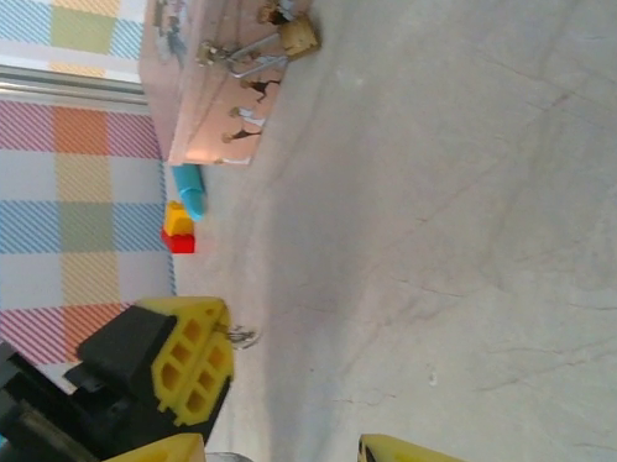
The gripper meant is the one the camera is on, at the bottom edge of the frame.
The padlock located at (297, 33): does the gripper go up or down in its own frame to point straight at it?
In the gripper frame, the vertical direction toward the padlock located at (297, 33) is up.
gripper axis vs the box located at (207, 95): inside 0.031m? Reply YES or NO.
NO
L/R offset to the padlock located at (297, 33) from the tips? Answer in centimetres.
1.6cm to the right to line up with the padlock located at (297, 33).
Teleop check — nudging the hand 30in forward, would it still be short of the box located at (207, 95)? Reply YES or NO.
NO
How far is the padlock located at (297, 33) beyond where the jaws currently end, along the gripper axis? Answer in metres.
Estimated 0.346m.
